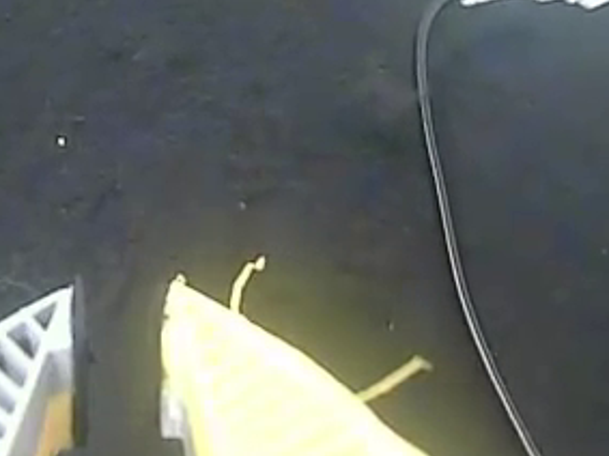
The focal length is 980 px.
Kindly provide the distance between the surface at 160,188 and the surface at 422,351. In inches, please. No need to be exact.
3 in.
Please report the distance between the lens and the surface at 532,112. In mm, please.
258 mm.
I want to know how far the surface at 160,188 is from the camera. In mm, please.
223 mm.
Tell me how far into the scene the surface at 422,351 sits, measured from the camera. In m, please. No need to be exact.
0.22 m.
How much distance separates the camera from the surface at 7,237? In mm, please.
208 mm.
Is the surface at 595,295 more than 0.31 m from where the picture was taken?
No.
